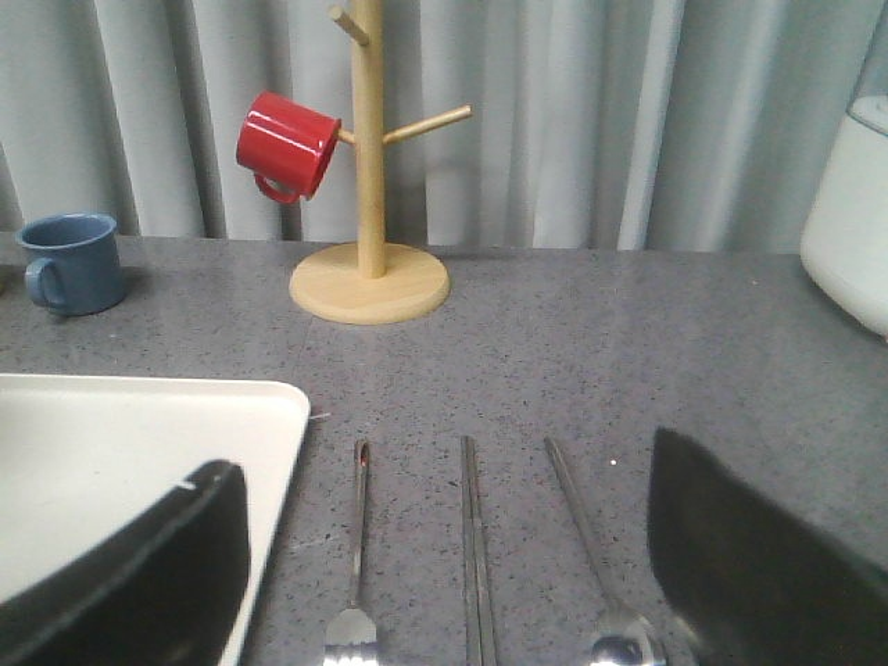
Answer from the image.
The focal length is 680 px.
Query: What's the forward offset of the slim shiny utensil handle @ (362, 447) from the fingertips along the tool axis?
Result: 28.8 centimeters
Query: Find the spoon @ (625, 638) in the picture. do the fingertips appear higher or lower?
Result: higher
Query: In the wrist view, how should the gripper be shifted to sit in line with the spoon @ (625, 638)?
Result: 8.5 centimeters right, 19.2 centimeters down
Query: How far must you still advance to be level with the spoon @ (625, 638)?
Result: 16.1 centimeters
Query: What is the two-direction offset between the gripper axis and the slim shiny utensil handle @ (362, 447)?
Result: 5.5 centimeters left, 16.5 centimeters down
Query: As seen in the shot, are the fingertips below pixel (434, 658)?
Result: no
